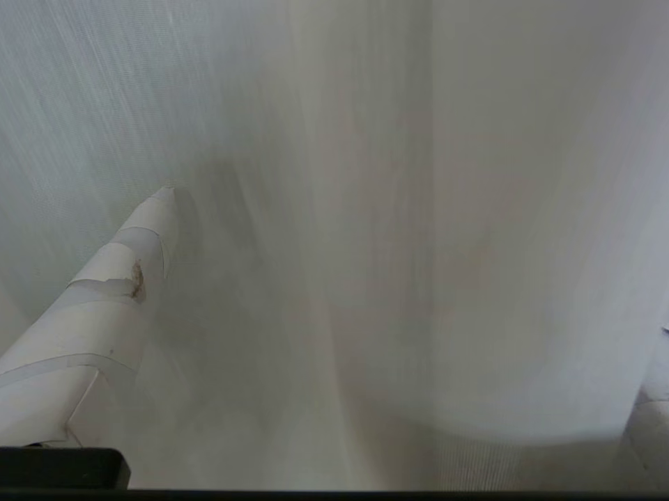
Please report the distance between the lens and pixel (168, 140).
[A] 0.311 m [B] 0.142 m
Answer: [B]
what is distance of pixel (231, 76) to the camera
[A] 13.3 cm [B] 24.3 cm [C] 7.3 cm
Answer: [A]
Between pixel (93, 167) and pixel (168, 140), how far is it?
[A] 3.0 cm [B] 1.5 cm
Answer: [A]
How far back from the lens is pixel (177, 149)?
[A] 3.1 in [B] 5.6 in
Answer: [B]
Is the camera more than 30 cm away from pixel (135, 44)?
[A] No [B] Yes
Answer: [A]
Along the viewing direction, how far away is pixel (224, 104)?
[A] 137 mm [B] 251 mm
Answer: [A]
